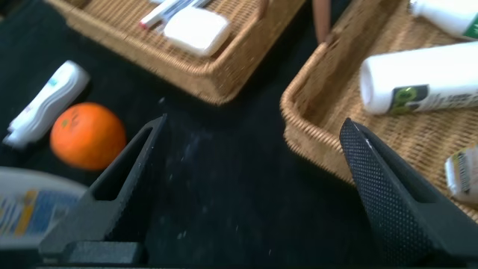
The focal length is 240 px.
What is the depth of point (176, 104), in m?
0.33
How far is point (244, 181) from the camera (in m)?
0.26
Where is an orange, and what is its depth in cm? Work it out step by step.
Location: (88, 134)
Edge pixels: (63, 161), (111, 113)
Apparent size = √((111 - 63)² + (161 - 113)²) = 68 px
Real size ≈ 7.3 cm
Depth = focal length × real size / apparent size = 240 × 7.3 / 68 = 25.8 cm
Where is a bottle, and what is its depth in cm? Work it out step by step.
Location: (422, 79)
Edge pixels: (417, 49), (423, 110)
Apparent size = √((423 - 417)² + (110 - 49)²) = 61 px
Real size ≈ 5.6 cm
Depth = focal length × real size / apparent size = 240 × 5.6 / 61 = 22.0 cm
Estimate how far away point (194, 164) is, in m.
0.29
